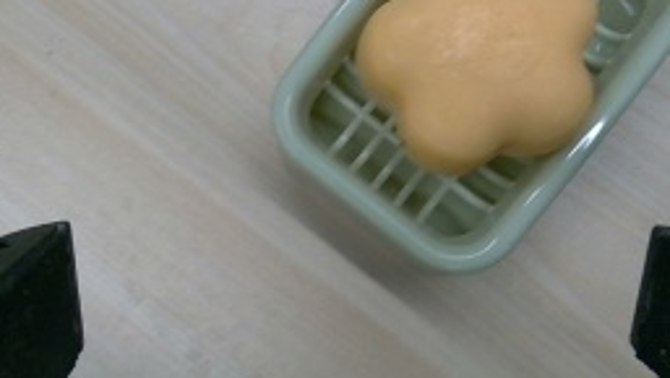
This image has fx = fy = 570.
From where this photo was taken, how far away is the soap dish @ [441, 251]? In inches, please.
The distance between the camera and the soap dish @ [441, 251] comes out to 6.5 inches.
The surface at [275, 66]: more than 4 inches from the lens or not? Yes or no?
Yes.
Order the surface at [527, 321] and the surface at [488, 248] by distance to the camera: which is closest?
Of the surface at [527, 321] and the surface at [488, 248], the one in front from the camera's view is the surface at [488, 248].
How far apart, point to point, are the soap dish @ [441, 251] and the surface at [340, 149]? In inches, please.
The estimated distance from the surface at [340, 149] to the soap dish @ [441, 251] is 1.9 inches.
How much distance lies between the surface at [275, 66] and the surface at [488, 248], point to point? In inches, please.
The surface at [488, 248] lies at a distance from the surface at [275, 66] of about 3.9 inches.
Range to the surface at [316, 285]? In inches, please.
The surface at [316, 285] lies at roughly 7.8 inches from the camera.
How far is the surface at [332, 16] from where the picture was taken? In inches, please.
The distance from the camera to the surface at [332, 16] is 6.9 inches.
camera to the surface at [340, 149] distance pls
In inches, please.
The range from the camera to the surface at [340, 149] is 7.3 inches.
